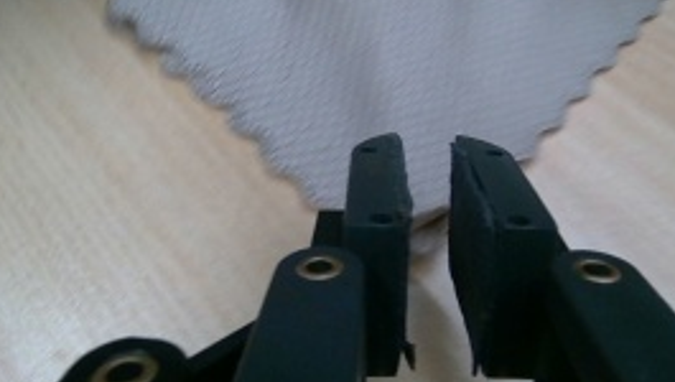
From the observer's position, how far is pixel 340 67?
154mm

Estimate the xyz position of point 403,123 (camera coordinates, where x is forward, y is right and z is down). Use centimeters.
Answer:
(14.3, 1.8, -1.8)

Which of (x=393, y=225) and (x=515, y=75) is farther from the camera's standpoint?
(x=515, y=75)

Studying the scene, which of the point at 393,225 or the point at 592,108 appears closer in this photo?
the point at 393,225

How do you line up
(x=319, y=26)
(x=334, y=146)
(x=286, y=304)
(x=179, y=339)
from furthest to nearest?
(x=319, y=26) > (x=334, y=146) > (x=179, y=339) > (x=286, y=304)

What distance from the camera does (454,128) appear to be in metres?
0.142

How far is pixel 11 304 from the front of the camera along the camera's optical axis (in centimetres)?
12.7

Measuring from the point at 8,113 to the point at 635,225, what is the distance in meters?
0.162

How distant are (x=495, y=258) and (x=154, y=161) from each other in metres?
0.098

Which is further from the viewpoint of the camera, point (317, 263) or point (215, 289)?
point (215, 289)

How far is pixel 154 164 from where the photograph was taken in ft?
0.466

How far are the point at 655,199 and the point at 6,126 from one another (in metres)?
0.166

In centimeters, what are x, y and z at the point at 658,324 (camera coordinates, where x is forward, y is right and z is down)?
(5.9, 3.5, 1.5)

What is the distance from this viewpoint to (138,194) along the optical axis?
0.138 m

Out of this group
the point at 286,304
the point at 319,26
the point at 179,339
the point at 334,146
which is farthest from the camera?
the point at 319,26

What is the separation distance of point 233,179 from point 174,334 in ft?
0.126

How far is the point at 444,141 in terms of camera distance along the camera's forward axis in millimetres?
140

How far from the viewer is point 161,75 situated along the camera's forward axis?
157 mm

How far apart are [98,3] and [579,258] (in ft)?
0.526

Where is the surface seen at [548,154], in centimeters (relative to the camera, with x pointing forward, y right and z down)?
(13.6, 5.4, -0.9)

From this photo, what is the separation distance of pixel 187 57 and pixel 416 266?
8.9cm

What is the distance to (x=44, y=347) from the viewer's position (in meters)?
0.121

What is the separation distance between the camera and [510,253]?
0.073 metres
